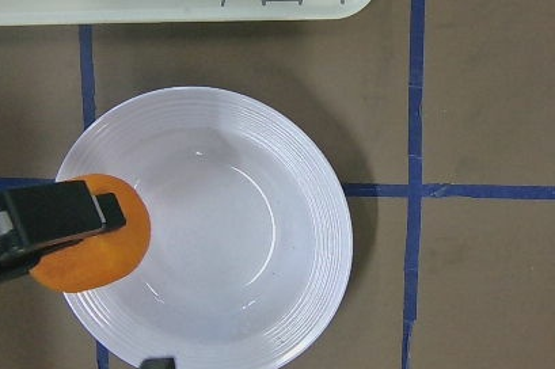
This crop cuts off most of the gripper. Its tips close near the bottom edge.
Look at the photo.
To line up with the round plate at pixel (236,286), the gripper must shift left.
Moving straight along its axis, the tool tip reaches the level of the orange after 8 inches.
The forward distance from the fingertips along the tool axis to the round plate is 12 inches.
With respect to the gripper tips, the lateral displacement of the orange is 5 inches to the left.
